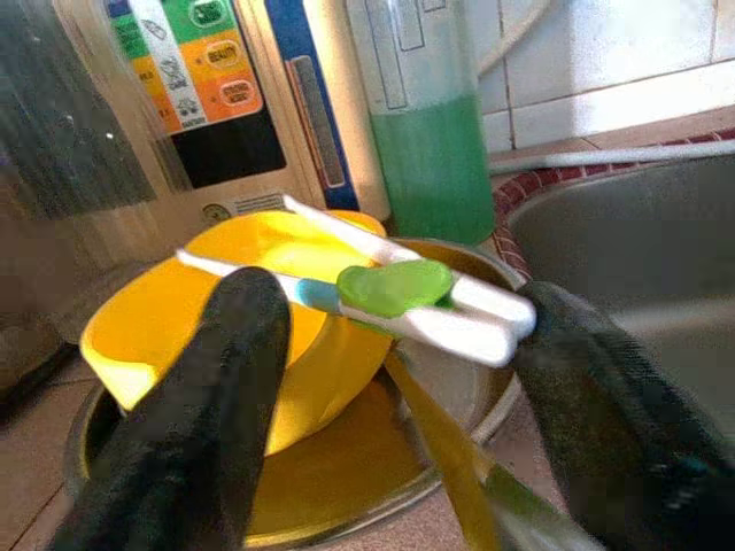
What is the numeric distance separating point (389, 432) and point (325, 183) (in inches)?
6.51

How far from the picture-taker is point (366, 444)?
0.459ft

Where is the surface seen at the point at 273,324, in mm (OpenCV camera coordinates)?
(-18, 9, 86)

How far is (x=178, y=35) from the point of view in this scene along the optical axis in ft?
0.776

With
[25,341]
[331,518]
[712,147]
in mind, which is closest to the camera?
[331,518]

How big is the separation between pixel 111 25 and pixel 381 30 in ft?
0.452

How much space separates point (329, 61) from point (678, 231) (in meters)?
0.297

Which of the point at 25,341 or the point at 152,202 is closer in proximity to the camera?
the point at 25,341

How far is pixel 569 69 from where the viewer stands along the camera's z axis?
39.7 cm

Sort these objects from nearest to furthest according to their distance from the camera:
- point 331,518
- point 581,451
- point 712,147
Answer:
point 581,451 < point 331,518 < point 712,147

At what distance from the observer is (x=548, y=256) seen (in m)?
0.355

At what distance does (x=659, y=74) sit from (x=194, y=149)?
1.255 ft

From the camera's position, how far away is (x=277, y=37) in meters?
0.234

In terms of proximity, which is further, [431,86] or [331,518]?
[431,86]

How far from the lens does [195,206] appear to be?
27.9 cm

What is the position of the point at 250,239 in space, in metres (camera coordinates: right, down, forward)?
(-0.058, -0.018, 0.225)

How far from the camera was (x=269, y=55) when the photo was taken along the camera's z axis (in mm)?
238

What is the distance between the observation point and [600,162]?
0.350 metres

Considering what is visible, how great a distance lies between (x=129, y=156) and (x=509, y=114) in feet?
1.026

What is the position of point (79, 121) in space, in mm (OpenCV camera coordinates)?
(-151, -81, 240)

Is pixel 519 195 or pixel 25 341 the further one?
pixel 519 195

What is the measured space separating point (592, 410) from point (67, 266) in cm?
28.0

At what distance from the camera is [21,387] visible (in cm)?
22.7
